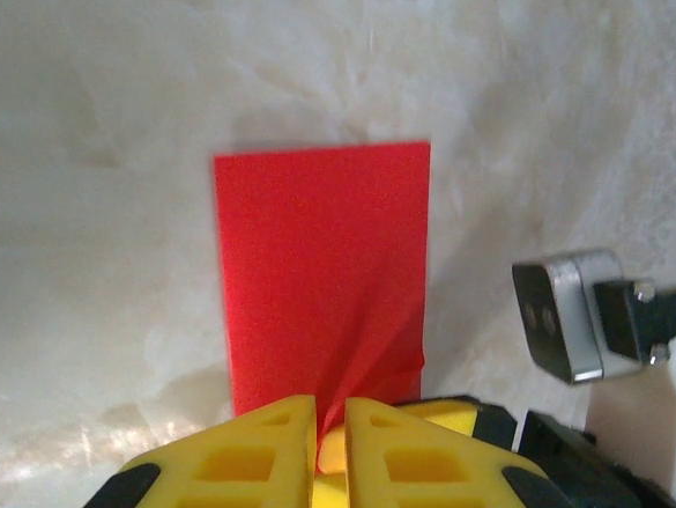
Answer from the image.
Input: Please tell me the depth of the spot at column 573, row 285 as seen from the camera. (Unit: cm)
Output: 14.3
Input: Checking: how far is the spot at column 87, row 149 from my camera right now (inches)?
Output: 4.1
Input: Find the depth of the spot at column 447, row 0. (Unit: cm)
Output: 17.8
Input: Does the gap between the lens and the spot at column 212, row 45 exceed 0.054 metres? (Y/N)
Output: Y
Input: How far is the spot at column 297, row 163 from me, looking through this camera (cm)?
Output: 14.6
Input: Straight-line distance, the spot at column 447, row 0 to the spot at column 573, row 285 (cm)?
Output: 11.9
